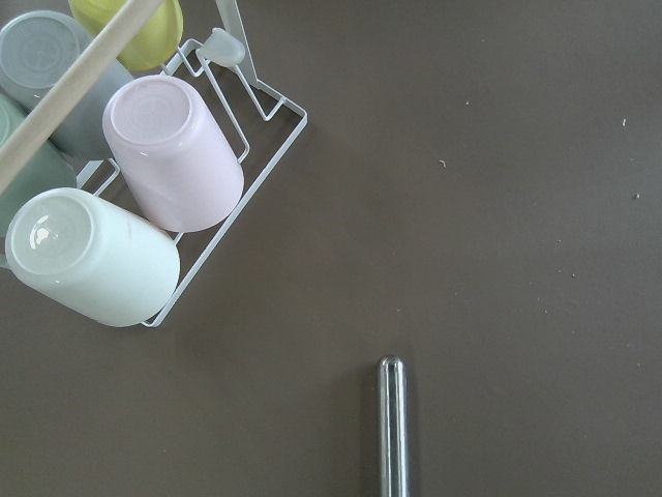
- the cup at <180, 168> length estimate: 0.100 meters
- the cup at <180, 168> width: 0.063 meters
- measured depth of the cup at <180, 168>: 0.278 meters
